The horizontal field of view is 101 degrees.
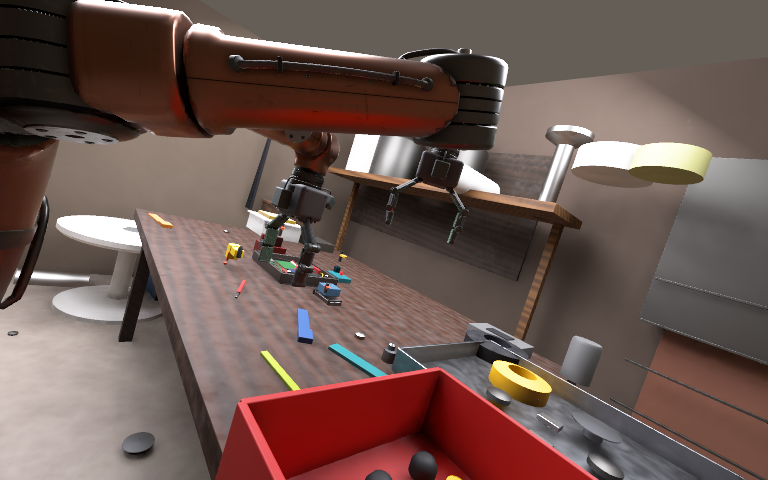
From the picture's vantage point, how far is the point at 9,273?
0.345m

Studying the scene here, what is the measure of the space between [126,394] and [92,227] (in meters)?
1.075

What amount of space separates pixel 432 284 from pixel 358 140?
1512 mm

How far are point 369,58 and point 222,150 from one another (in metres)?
3.005

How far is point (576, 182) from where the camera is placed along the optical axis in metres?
2.071

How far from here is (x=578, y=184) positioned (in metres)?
2.060

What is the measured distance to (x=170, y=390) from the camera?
154.1 cm

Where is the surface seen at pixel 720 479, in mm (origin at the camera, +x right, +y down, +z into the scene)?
(743, 529, 703)

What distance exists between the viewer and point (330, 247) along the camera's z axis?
2.312 meters

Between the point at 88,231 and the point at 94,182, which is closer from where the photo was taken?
the point at 88,231

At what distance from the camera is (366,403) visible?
1.545 feet

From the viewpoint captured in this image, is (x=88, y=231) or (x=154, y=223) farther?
(x=88, y=231)

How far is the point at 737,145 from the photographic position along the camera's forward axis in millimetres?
1573

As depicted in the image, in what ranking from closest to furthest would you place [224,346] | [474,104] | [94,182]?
[474,104] < [224,346] < [94,182]

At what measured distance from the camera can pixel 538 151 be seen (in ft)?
7.506

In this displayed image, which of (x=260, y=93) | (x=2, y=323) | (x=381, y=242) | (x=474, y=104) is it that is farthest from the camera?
(x=381, y=242)

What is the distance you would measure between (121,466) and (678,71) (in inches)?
125.29

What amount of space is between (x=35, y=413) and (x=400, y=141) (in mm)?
2542

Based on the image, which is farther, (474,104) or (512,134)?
(512,134)

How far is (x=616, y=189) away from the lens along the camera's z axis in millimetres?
1906

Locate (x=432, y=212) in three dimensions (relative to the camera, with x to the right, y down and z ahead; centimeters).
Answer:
(43.7, -24.8, 287.0)

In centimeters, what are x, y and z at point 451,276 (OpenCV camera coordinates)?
(55.8, 30.2, 263.1)

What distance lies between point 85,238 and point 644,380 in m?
3.108
